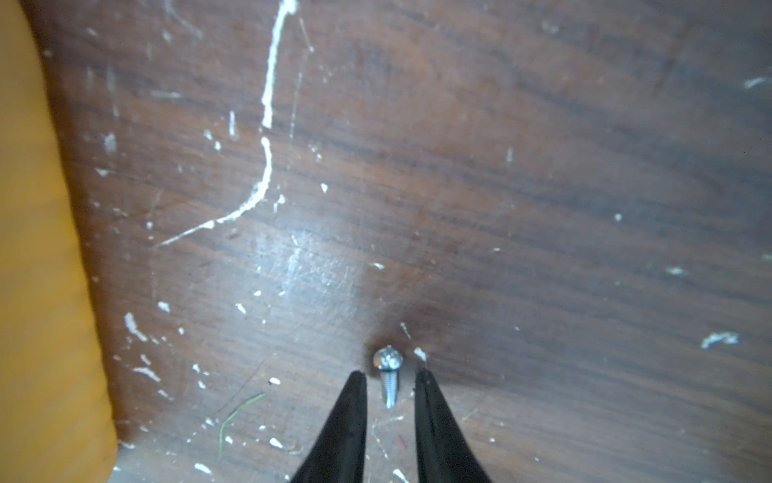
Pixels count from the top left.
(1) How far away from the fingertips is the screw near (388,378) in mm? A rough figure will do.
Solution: 4 mm
